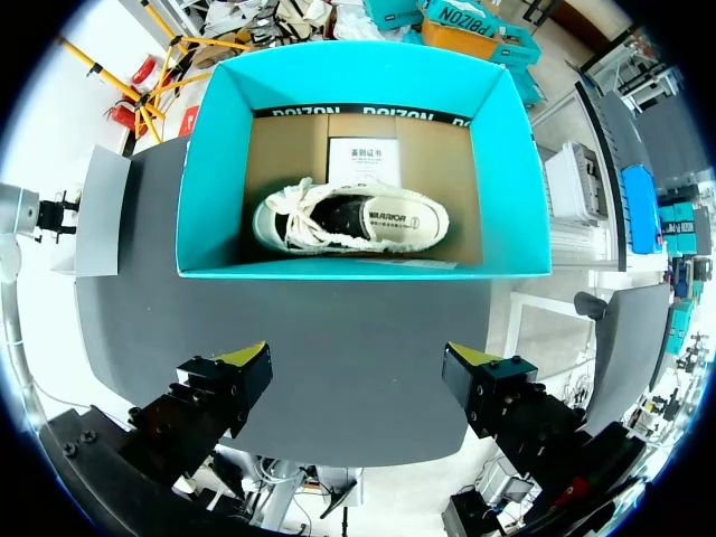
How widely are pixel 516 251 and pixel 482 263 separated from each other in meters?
0.08

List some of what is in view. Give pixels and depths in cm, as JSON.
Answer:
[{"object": "white card", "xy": [360, 153], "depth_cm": 34.5}]

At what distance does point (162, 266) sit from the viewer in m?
0.34

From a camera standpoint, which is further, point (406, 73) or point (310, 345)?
point (310, 345)

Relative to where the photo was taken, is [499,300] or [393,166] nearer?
[393,166]

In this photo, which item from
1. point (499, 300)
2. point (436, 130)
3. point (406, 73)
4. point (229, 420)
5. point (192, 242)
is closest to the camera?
point (229, 420)

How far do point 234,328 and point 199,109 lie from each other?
13.15 inches

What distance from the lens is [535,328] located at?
88.5 cm

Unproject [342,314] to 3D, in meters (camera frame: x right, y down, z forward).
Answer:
(-0.025, 0.073, 0.349)

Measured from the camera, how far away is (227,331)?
0.35m

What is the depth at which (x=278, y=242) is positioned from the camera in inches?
11.48

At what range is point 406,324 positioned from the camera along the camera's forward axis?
351mm

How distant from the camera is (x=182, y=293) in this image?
0.34m

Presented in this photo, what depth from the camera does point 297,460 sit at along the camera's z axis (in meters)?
0.35

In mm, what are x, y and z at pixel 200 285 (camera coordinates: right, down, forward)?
(-277, 35, 345)

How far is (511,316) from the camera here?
888 millimetres

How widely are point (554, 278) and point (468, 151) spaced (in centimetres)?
113.0

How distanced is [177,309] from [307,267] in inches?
12.80
